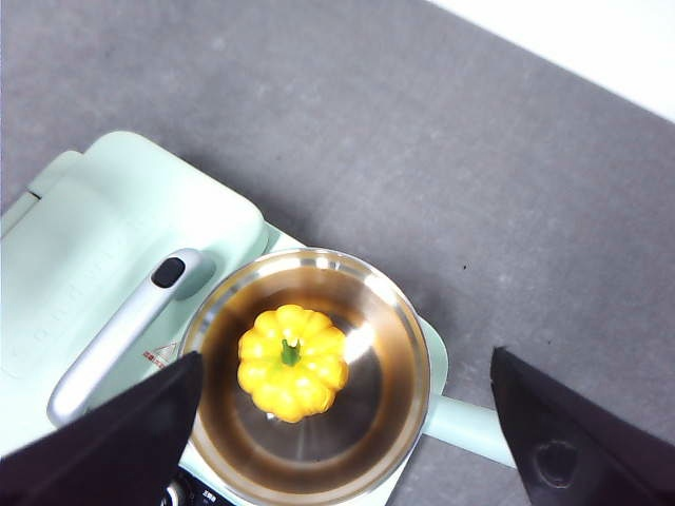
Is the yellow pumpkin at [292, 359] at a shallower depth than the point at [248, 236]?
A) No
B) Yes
B
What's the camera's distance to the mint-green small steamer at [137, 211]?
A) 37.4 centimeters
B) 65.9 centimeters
A
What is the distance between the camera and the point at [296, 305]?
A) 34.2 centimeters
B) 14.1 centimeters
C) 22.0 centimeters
A
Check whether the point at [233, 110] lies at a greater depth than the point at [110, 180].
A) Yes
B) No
A
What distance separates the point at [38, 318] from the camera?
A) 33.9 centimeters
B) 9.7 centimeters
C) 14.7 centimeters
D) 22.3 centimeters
A
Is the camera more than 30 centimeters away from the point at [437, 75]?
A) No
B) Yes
B
